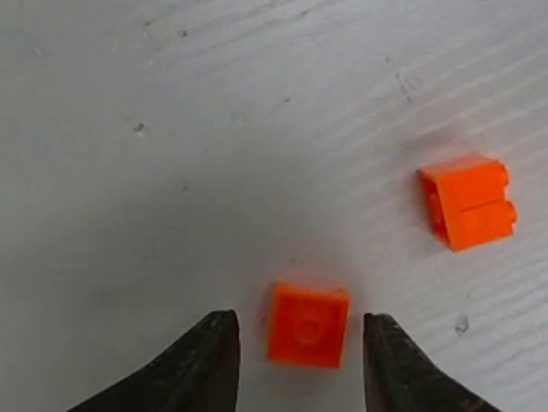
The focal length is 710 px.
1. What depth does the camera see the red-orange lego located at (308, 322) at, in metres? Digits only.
0.149
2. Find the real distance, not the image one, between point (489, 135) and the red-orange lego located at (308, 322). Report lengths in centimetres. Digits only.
5.6
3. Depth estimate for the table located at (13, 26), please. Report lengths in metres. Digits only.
0.145
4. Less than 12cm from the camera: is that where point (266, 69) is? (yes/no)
No.
